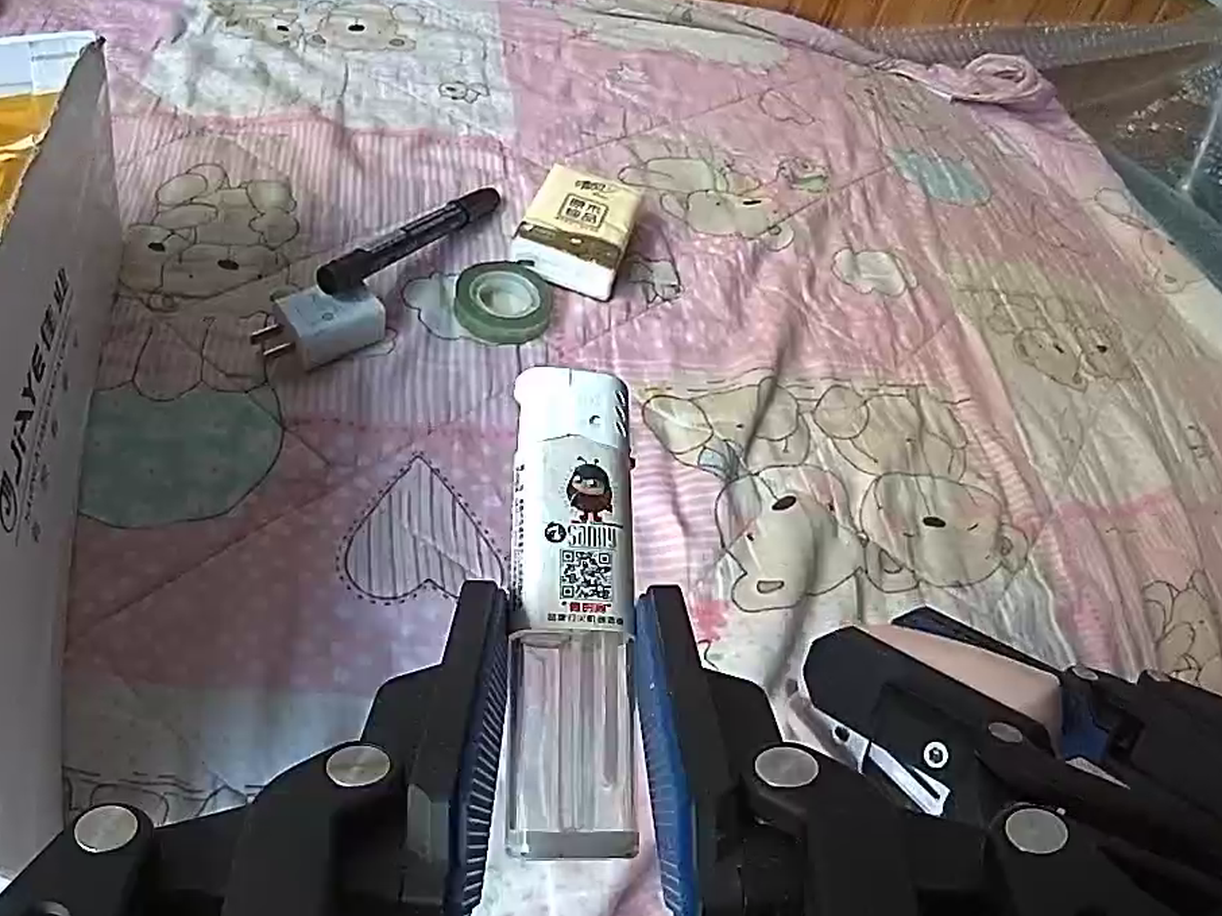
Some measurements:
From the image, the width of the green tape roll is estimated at 4.6 cm.
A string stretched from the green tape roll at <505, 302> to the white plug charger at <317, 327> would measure 9.5 cm.
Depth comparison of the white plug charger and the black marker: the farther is the black marker.
